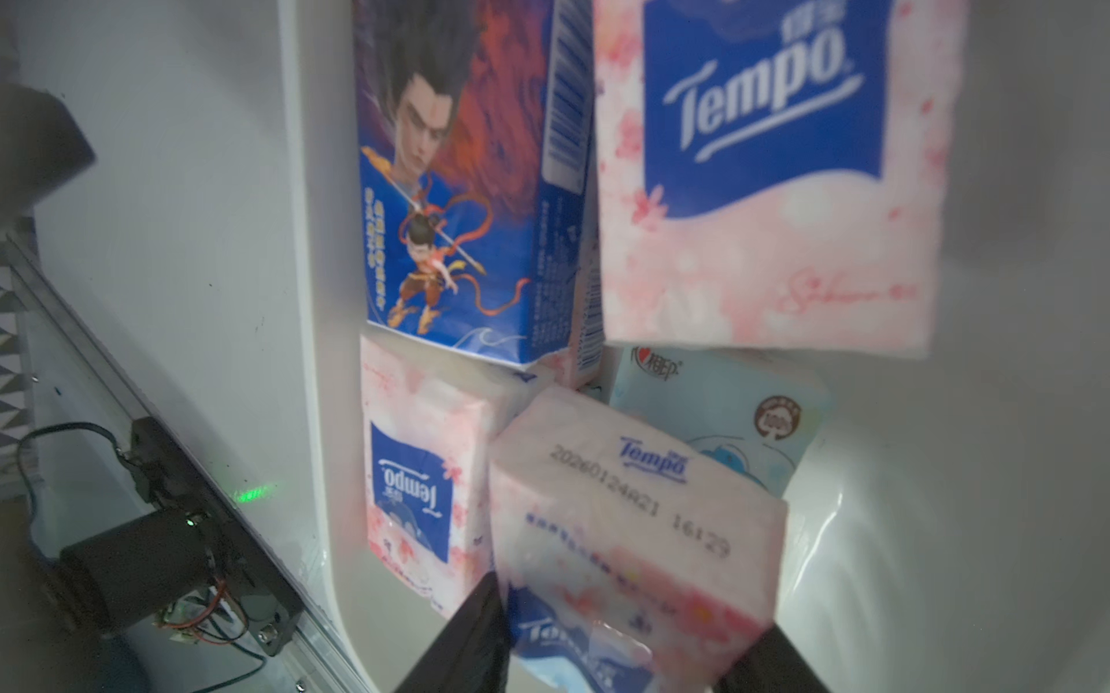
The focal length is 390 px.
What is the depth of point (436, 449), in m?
0.098
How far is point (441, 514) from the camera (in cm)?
10.2
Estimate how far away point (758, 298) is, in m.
0.055
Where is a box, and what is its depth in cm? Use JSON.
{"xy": [472, 73], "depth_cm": 7.2}
